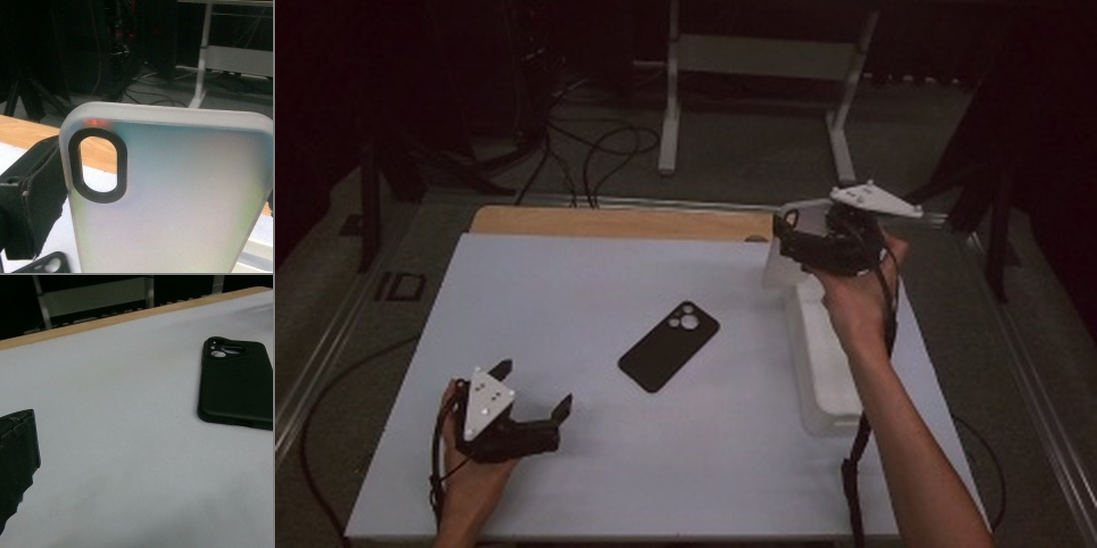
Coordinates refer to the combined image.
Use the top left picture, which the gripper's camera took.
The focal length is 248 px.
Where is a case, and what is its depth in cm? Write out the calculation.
Pixel: (170, 192)
Endpoints: (66, 187), (272, 187)
Span in the image = 272 - 66 = 206 px
Actual span ≈ 6.7 cm
Distance = focal length × actual span / span in the image = 248 × 6.7 / 206 = 8.1 cm
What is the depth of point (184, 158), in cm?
7.4
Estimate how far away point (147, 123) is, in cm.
6.9
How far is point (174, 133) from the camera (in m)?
0.070
